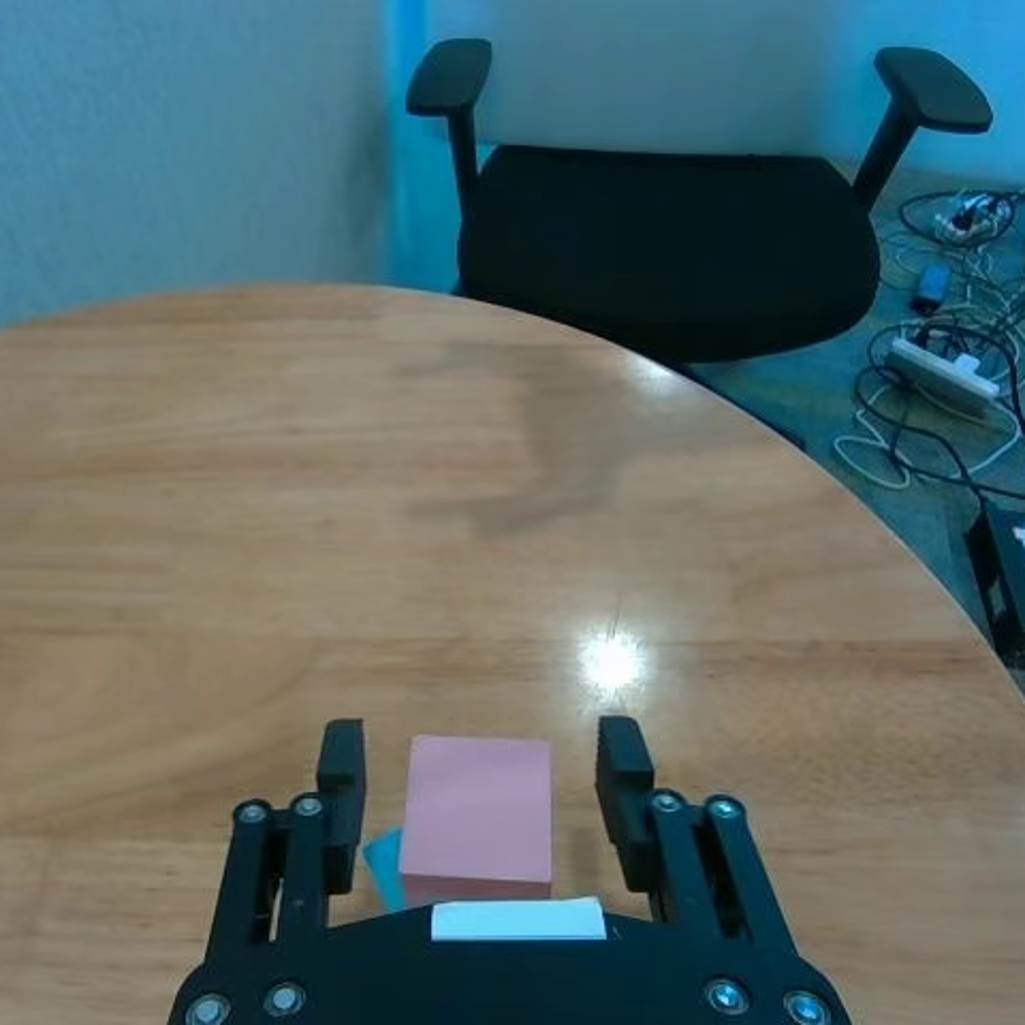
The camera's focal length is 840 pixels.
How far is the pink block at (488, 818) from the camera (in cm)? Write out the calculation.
Real span: about 2.7 cm
Opposite edges: (404, 818), (552, 818)
Apparent span = 552 - 404 = 148 px
Depth = focal length * real span / apparent span = 840 * 2.7 / 148 = 15.3 cm
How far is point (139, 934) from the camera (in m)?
0.24
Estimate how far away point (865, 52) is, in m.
1.11
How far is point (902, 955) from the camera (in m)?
0.23
